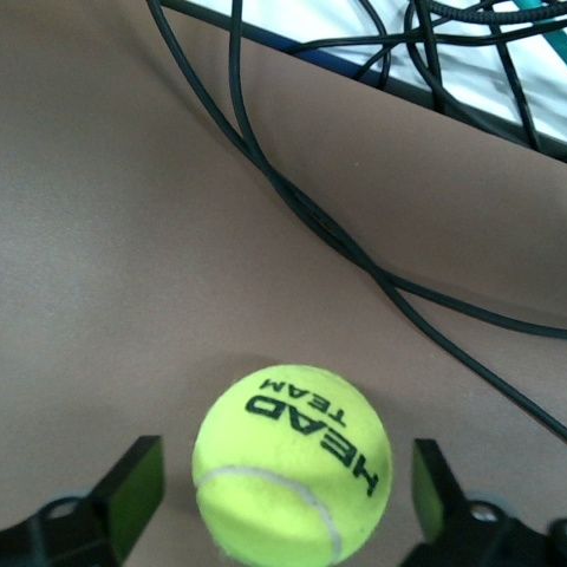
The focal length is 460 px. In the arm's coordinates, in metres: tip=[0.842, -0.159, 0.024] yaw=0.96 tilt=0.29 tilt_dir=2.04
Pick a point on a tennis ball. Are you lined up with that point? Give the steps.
Tennis ball: pixel (293, 455)
Going straight down, the gripper lands at: (291, 451)
Offset right in the picture ≈ -0.002 m
Offset up in the picture ≈ 0.006 m
Picture right, in the arm's axes = (cos(yaw), sin(yaw)) = (cos(0.96), sin(0.96)) = (0.574, 0.819)
Picture up, in the arm's axes = (-sin(yaw), cos(yaw)) = (-0.819, 0.574)
Move = offset right × picture right + offset up × picture up = -0.002 × (0.574, 0.819) + 0.006 × (-0.819, 0.574) = (-0.006, 0.002) m
Goal = tip + move = (0.842, -0.159) + (-0.006, 0.002) = (0.836, -0.157) m
Distance to move = √((-0.006)² + 0.002²) = 0.006 m
Lined up (within 0.02 m)? 0.006 < 0.02, so yes
